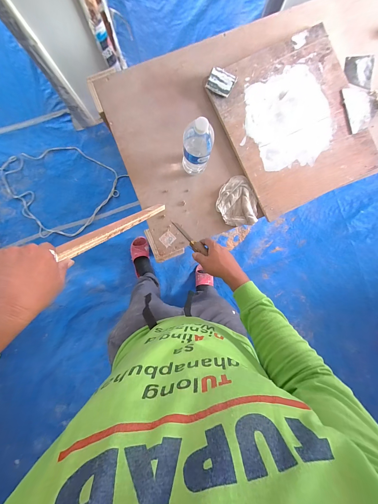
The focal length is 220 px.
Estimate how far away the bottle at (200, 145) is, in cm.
60.4
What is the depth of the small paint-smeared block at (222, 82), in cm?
70.0
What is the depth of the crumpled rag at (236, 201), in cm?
72.3
